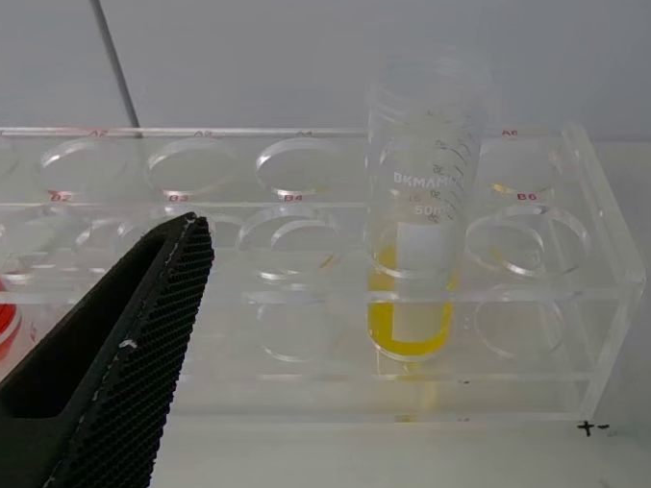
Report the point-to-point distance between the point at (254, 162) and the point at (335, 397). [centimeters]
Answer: 8.9 centimetres
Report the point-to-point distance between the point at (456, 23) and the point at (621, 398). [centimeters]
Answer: 18.7 centimetres
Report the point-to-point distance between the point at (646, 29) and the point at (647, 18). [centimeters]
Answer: 0.5 centimetres
